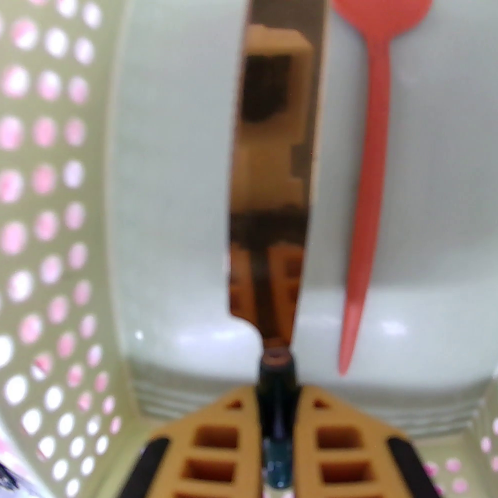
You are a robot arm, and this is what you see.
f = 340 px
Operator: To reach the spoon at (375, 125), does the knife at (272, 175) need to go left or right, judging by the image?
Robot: right
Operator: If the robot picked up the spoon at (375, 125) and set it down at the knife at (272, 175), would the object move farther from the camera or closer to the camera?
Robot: closer
